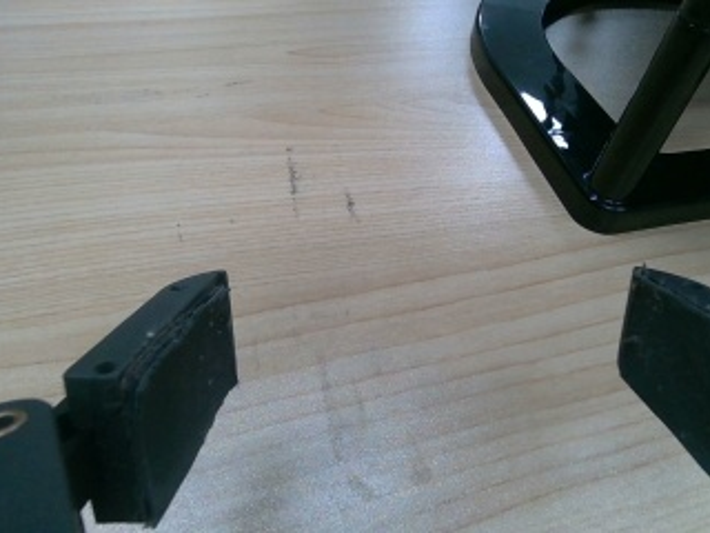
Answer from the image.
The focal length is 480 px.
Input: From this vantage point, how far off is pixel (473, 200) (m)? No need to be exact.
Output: 0.19 m
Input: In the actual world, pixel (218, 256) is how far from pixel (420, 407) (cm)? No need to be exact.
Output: 9 cm
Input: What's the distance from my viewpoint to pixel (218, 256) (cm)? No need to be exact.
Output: 17 cm
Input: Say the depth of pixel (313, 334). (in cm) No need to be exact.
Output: 15 cm
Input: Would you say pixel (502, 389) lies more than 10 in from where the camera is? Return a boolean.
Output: false
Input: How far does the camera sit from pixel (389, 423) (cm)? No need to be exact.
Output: 14 cm
